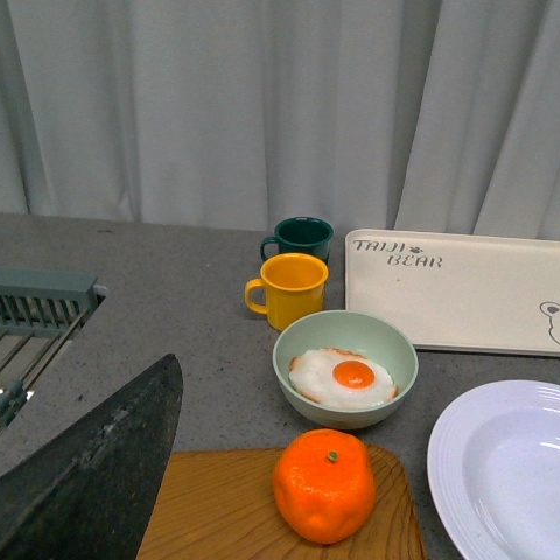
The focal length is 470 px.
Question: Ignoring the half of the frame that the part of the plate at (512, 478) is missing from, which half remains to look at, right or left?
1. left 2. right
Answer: 2.

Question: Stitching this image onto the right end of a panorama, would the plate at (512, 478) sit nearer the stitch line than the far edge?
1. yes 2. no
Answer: 2.

